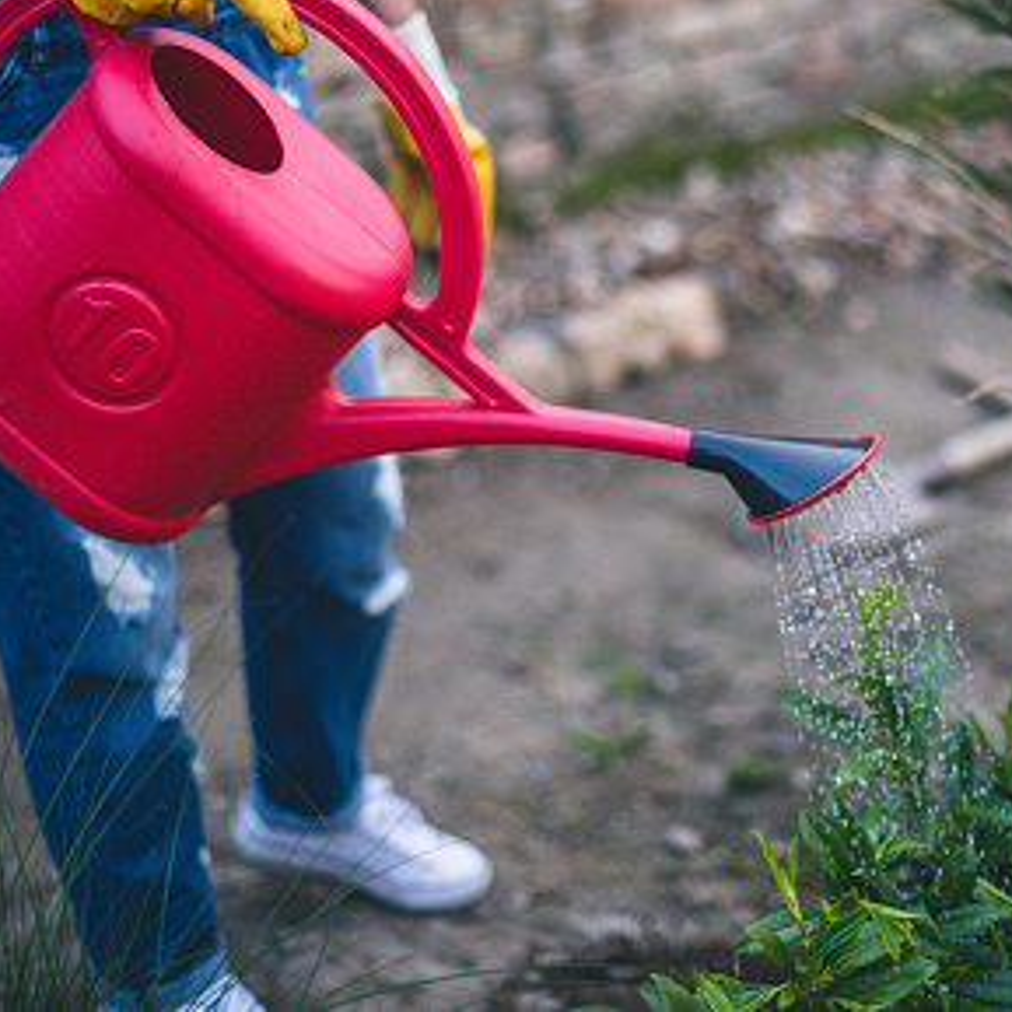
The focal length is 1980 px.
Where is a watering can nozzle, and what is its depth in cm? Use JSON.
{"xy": [779, 467], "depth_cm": 122.1}
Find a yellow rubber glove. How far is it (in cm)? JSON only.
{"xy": [411, 155], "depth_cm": 146.9}
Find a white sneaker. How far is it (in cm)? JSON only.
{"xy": [376, 852], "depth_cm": 160.8}
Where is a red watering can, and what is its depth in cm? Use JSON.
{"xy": [222, 285], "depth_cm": 114.1}
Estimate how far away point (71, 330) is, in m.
1.15
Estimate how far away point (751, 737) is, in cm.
191.1
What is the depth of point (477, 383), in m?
1.25
